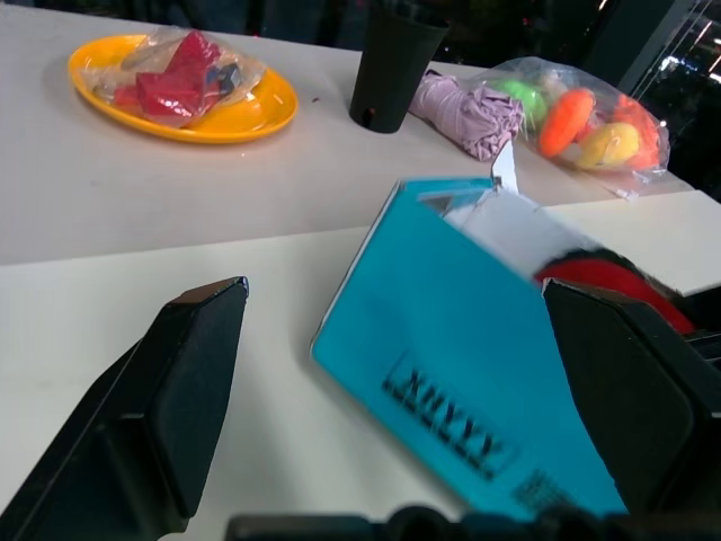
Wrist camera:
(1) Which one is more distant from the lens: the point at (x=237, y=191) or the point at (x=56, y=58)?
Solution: The farther one is the point at (x=56, y=58).
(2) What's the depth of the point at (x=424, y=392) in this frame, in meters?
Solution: Somewhere near 0.178 m.
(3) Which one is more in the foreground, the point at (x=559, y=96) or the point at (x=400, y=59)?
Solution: The point at (x=400, y=59) is closer to the camera.
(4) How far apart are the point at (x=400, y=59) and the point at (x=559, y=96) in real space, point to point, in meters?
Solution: The distance is about 0.226 m.
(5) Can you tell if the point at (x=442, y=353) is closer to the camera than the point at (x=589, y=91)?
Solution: yes
